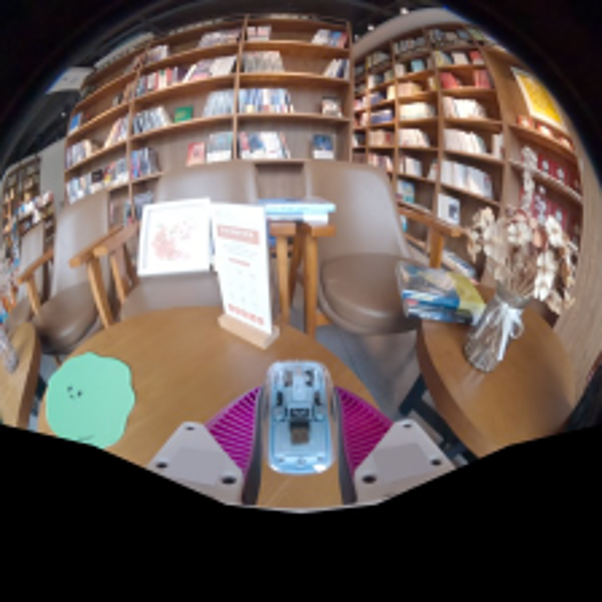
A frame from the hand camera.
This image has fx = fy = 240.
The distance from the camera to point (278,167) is 1.8m.
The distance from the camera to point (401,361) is 1.2m.
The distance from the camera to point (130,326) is 0.4m.
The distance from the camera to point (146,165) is 1.3m.
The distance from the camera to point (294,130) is 1.6m.
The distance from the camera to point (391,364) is 1.2m.
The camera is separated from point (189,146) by 1.5m.
